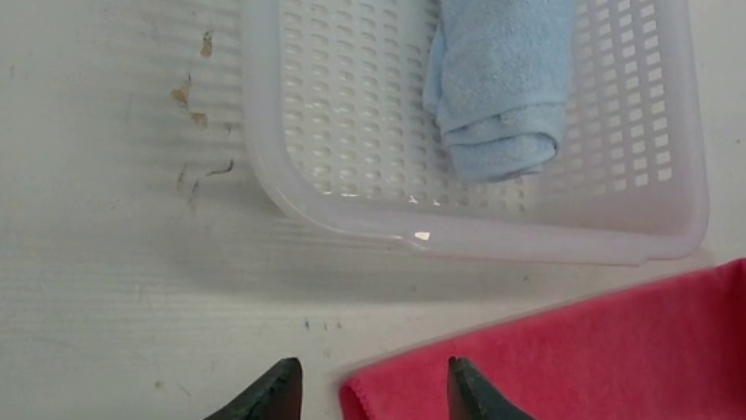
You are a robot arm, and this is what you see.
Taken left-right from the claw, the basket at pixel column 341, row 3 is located 29 millimeters left.
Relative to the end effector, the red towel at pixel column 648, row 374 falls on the right.
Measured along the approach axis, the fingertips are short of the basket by 259 millimeters.
